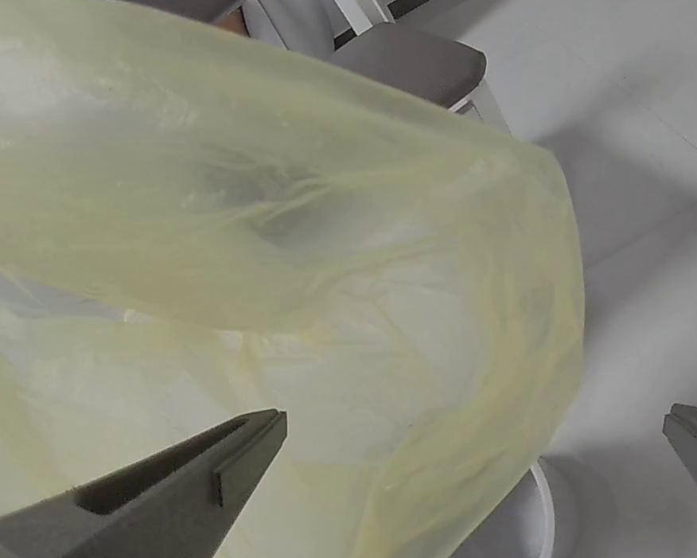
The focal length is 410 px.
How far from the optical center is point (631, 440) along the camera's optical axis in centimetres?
47.0

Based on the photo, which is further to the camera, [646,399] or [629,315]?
[629,315]

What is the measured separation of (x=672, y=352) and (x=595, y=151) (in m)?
0.463

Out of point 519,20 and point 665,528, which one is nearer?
point 665,528

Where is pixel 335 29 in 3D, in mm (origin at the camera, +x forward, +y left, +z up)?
(1515, 99, 988)

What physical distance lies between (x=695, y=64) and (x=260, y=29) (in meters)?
1.265

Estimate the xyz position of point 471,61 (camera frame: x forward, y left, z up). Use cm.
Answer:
(37.3, -11.8, 22.2)

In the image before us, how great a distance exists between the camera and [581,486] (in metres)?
0.490

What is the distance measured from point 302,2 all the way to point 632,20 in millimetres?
1091

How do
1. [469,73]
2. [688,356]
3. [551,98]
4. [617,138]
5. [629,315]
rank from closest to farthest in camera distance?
[469,73]
[688,356]
[629,315]
[617,138]
[551,98]

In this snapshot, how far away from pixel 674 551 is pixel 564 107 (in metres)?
0.919

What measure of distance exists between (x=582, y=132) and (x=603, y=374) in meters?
0.550

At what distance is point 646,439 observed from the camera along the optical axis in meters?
0.456

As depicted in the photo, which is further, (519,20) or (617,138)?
(519,20)

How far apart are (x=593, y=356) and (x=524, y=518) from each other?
261mm

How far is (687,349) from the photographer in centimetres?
46.4

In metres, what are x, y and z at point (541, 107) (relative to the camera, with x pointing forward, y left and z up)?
(0.895, -0.469, 0.428)

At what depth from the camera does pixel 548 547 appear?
0.299m

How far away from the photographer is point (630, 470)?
45.4 centimetres

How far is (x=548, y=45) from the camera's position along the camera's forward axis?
3.325 feet

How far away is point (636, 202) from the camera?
61.6cm

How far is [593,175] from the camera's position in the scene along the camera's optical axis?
70.7 centimetres

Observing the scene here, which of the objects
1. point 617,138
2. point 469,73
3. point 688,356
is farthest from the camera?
point 617,138
